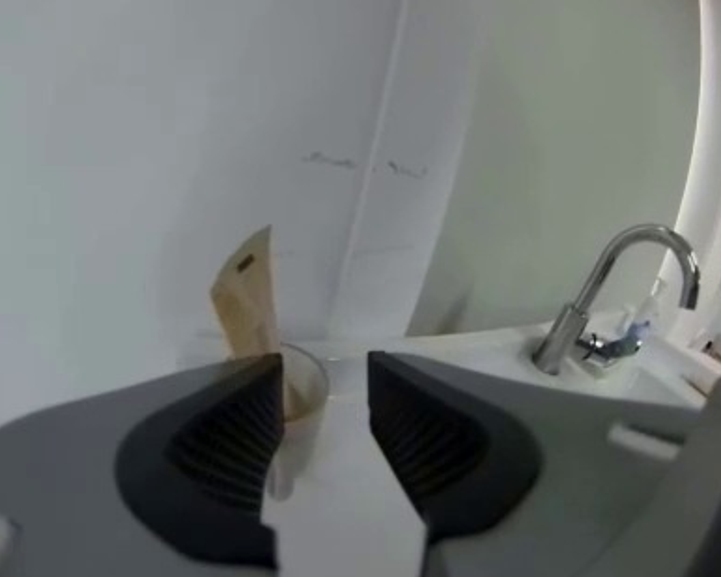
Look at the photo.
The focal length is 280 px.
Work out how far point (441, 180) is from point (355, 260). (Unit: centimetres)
Close to 11.9 centimetres.
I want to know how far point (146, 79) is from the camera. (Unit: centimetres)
14.6 centimetres, roughly.
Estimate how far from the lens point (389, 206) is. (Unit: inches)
Its depth is about 10.3 inches.
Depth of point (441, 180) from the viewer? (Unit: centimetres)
Depth: 26.4 centimetres.
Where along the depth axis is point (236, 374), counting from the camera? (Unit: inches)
Depth: 3.3 inches.
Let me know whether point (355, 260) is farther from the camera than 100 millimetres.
Yes
